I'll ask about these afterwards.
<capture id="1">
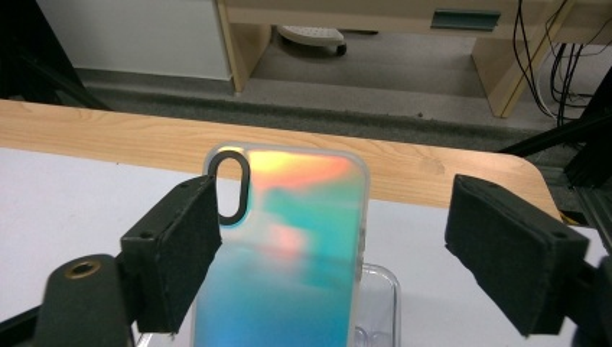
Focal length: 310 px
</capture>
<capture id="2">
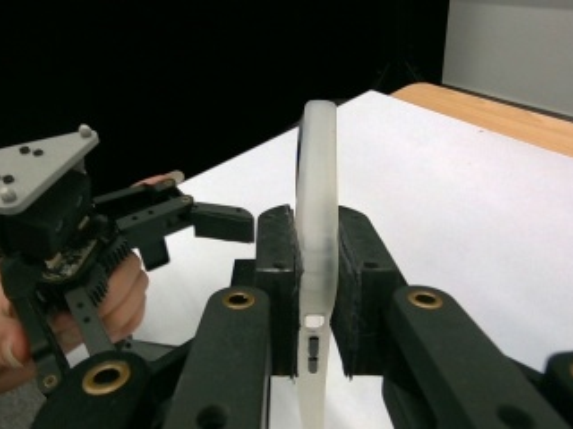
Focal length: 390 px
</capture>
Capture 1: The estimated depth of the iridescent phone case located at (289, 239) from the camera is 13.4 centimetres.
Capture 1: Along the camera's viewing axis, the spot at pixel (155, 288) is 6.7 centimetres out.
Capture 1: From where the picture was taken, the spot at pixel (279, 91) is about 149.1 centimetres away.
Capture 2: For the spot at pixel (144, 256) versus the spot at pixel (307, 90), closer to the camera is the spot at pixel (144, 256).
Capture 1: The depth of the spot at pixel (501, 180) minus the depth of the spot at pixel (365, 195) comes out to 16.5 centimetres.
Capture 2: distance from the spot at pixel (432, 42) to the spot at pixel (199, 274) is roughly 137.4 centimetres
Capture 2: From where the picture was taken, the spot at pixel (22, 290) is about 18.4 centimetres away.
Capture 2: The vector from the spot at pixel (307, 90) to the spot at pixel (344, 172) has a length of 92.4 centimetres.
